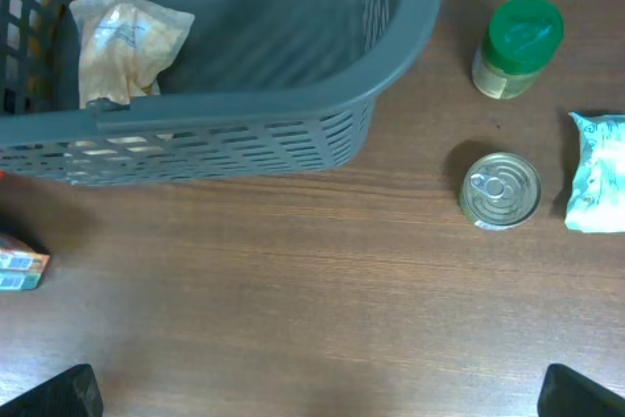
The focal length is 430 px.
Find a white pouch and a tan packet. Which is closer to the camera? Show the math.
White pouch: pixel (612, 173), depth ≈ 41.7 cm
Tan packet: pixel (121, 46), depth ≈ 48.2 cm
Comparison: 41.7 < 48.2
Closer: white pouch
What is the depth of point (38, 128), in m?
0.229
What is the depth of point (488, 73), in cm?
43.1
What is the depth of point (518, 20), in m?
0.391
